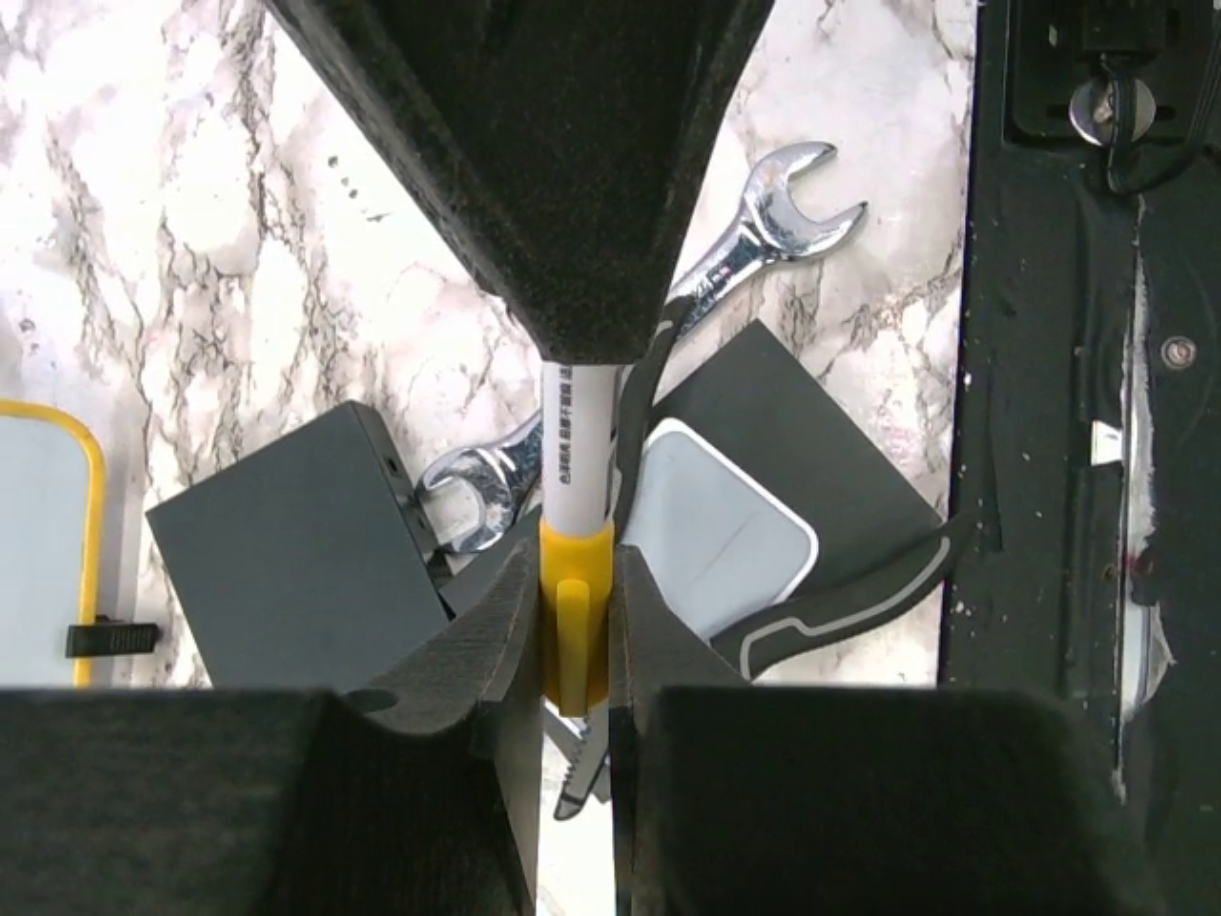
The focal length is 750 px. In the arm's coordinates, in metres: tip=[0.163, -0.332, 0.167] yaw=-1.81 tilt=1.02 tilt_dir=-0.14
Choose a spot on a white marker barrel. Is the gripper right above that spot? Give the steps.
White marker barrel: at (579, 399)
Where the gripper would land: (656, 568)
Gap right in the picture ≈ 0.012 m, after correcting for the viewing angle (in raw pixels, the point is left of the landing spot)
Gap up in the picture ≈ 0.018 m
Picture right, in the arm's axes = (cos(yaw), sin(yaw)) = (cos(-1.81), sin(-1.81)) = (-0.237, -0.972)
Picture up, in the arm's axes = (-sin(yaw), cos(yaw)) = (0.972, -0.237)
Move = gap right · picture right + gap up · picture up = 0.012 · (-0.237, -0.972) + 0.018 · (0.972, -0.237) = (0.015, -0.016) m
New position = tip + move = (0.163, -0.332) + (0.015, -0.016) = (0.178, -0.348) m
Length of the move = √(0.015² + (-0.016)²) = 0.022 m
Lined up (within 0.02 m)? 0.022 ≥ 0.02, so no
